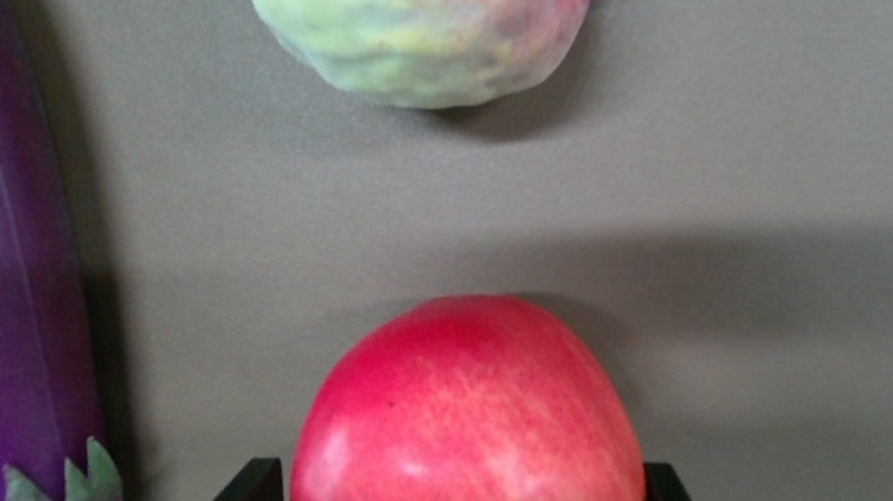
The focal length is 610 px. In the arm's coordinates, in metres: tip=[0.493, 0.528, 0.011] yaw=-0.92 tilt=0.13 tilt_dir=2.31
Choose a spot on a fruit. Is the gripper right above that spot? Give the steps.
Fruit: at (466, 487)
Going straight down, the gripper lands at: (467, 476)
Gap right in the picture: about 0.011 m
Gap up in the picture: about 0.024 m
Picture right, in the arm's axes = (cos(yaw), sin(yaw)) = (cos(-0.92), sin(-0.92)) = (0.606, -0.796)
Picture up, in the arm's axes = (-sin(yaw), cos(yaw)) = (0.796, 0.606)
Move = gap right * picture right + gap up * picture up = 0.011 * (0.606, -0.796) + 0.024 * (0.796, 0.606) = (0.026, 0.006) m
Goal = tip + move = (0.493, 0.528) + (0.026, 0.006) = (0.519, 0.534) m
Length of the move = sqrt(0.026^2 + 0.006^2) = 0.027 m
Lined up (within 0.02 m)? 0.027 >= 0.02, so no
